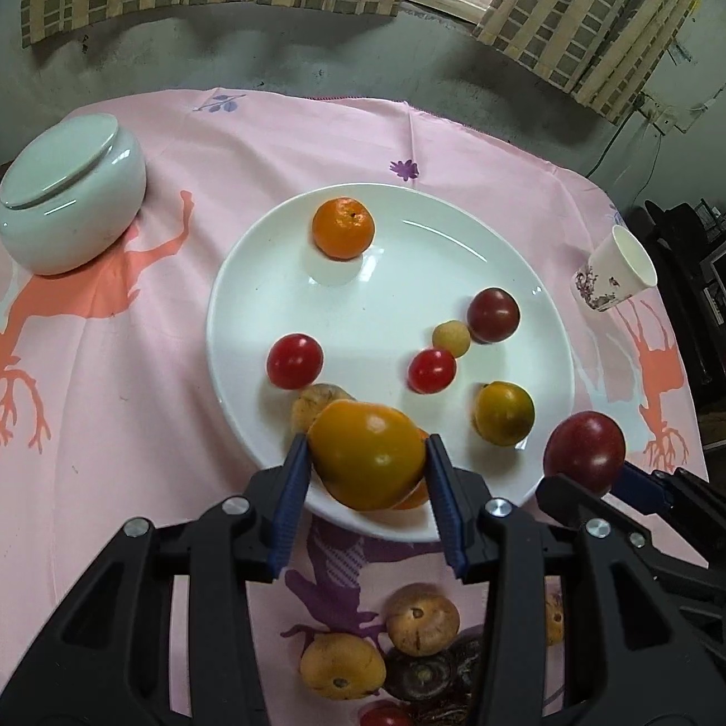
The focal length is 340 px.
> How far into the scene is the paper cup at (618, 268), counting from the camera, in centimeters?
Approx. 25.1cm
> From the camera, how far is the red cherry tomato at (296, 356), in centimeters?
Approx. 18.0cm
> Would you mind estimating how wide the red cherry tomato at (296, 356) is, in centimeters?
Approx. 3.1cm
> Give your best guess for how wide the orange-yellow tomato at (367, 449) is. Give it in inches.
Approx. 1.5in
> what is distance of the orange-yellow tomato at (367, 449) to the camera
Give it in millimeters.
Approx. 105mm
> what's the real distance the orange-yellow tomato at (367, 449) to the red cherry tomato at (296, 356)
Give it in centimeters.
Approx. 8.9cm
